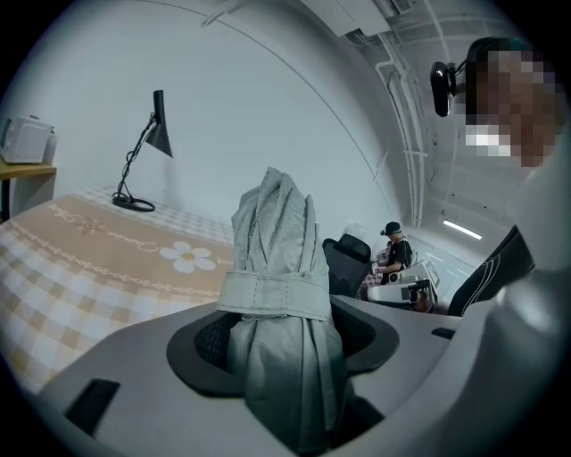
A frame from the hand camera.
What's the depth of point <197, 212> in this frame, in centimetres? Roughly 80.7 centimetres
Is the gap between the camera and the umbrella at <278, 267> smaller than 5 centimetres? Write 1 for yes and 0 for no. 0
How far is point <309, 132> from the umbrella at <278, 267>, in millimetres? Roughly 1282 millimetres
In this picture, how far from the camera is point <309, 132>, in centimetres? Roughly 101.4 centimetres
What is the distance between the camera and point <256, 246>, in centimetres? Roughly 9.9 centimetres
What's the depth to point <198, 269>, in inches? Roughly 13.9 inches
